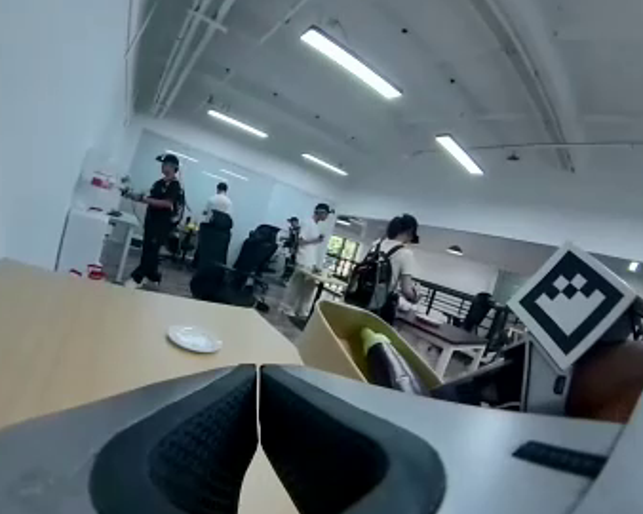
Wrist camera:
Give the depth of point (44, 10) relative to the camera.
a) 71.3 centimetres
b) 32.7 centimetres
b

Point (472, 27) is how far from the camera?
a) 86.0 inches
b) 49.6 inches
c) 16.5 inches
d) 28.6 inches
a

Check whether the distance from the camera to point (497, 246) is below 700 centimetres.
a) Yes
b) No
a

